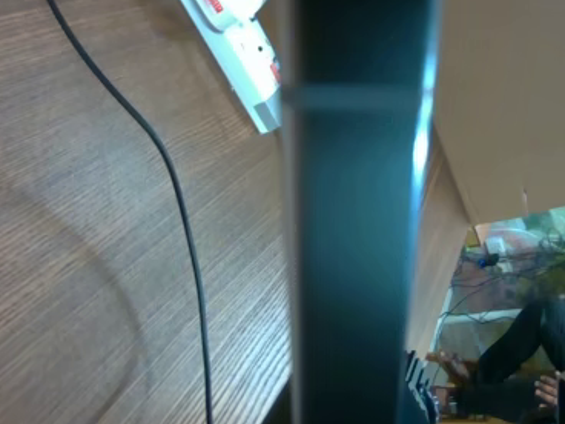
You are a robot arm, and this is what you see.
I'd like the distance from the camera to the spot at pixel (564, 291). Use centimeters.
Maybe 210.0 cm.
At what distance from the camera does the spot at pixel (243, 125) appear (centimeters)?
I'd say 47.5 cm.
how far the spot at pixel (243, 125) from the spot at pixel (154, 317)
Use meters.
Straight line: 0.197 m.
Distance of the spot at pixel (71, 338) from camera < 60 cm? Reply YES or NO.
YES
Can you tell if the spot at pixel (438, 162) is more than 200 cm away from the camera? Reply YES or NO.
NO
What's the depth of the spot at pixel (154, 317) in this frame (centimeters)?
I'd say 36.7 cm.
